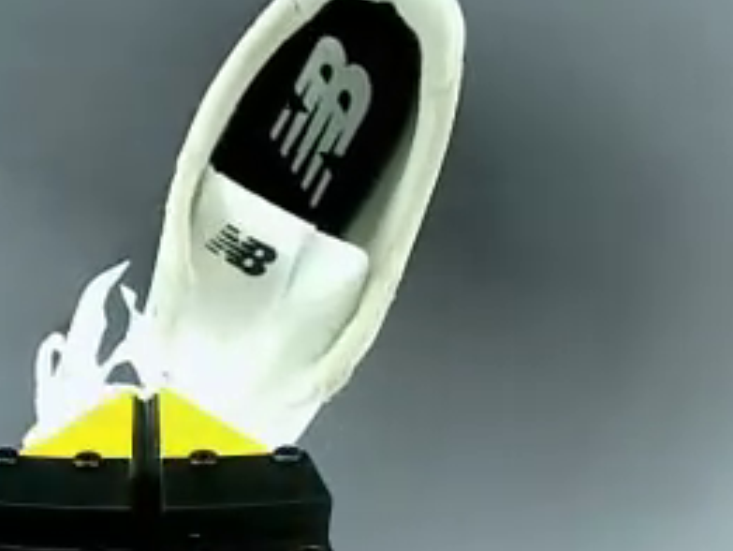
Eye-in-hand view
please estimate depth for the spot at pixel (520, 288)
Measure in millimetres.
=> roughly 279 mm
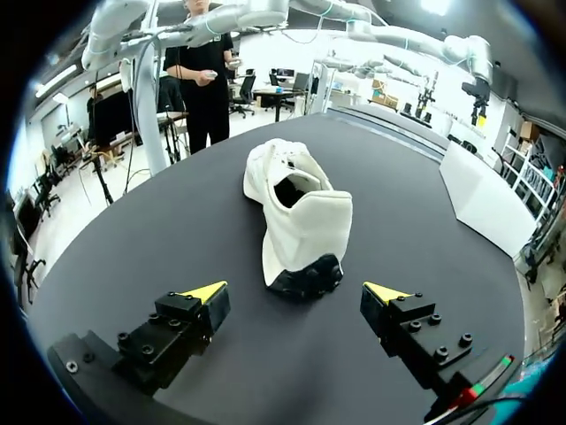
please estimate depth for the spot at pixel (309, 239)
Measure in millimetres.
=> roughly 143 mm
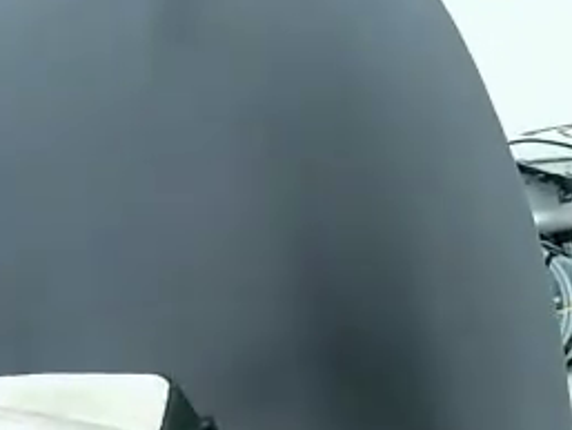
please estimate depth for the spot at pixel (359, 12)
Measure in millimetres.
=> roughly 507 mm
